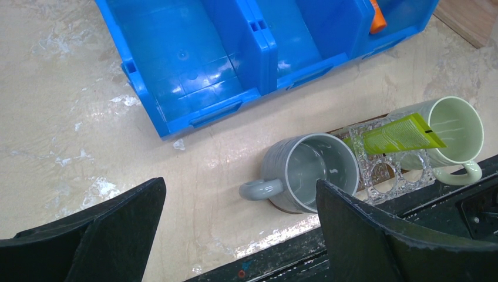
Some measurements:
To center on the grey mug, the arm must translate right.
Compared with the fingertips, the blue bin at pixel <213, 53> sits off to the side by 2 inches to the left.
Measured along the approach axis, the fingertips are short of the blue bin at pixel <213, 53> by 11 inches.
